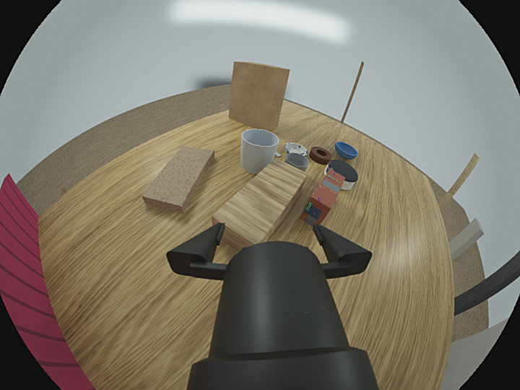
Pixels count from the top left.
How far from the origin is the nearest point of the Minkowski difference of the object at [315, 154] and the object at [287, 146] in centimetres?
roughly 1 centimetre
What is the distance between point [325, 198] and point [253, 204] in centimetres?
roughly 11 centimetres
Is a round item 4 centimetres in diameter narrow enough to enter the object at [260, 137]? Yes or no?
yes
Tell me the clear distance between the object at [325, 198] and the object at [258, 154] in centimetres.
roughly 11 centimetres
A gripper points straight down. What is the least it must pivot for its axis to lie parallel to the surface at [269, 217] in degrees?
roughly 90 degrees
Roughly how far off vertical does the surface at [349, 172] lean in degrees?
roughly 90 degrees
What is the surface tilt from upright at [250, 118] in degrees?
roughly 0 degrees
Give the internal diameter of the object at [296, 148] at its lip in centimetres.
roughly 6 centimetres
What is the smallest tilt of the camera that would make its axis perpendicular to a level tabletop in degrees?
roughly 45 degrees
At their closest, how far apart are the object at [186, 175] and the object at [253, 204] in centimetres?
roughly 6 centimetres
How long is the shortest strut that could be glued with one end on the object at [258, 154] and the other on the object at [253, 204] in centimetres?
roughly 1 centimetre
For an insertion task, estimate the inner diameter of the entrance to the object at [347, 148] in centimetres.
roughly 7 centimetres
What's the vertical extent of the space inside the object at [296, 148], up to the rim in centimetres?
roughly 1 centimetre
